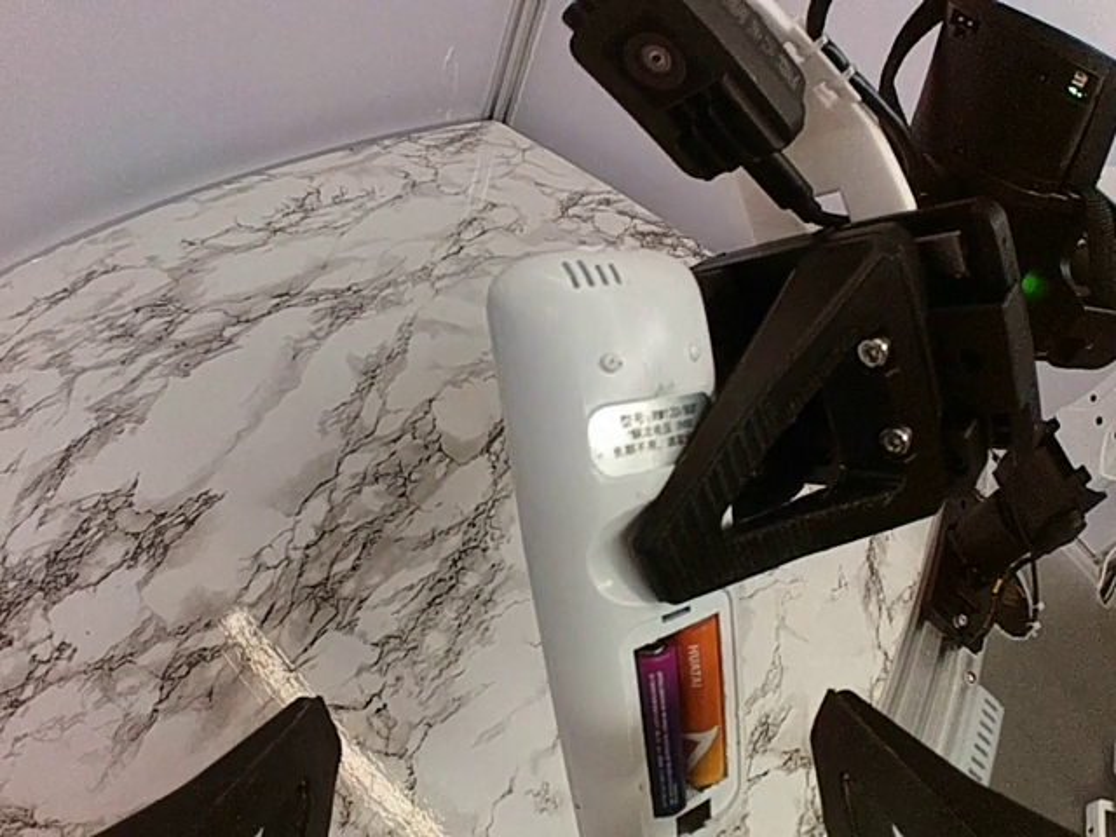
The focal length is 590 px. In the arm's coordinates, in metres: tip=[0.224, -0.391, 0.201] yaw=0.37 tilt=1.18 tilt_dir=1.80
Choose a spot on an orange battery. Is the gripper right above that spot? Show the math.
Orange battery: pixel (700, 644)
Spot straight below the gripper: (450, 814)
Gap right in the image: about 0.026 m
Gap up in the image: about 0.020 m
Image right, in the arm's axes = (cos(yaw), sin(yaw)) = (cos(0.37), sin(0.37)) = (0.932, 0.362)
Image up, in the arm's axes = (-sin(yaw), cos(yaw)) = (-0.362, 0.932)
Move = gap right * image right + gap up * image up = 0.026 * (0.932, 0.362) + 0.020 * (-0.362, 0.932) = (0.017, 0.028) m
Target = tip + move = (0.224, -0.391) + (0.017, 0.028) = (0.241, -0.363) m
Length of the move = sqrt(0.017^2 + 0.028^2) = 0.033 m
Lined up (within 0.02 m)? 0.033 >= 0.02, so no
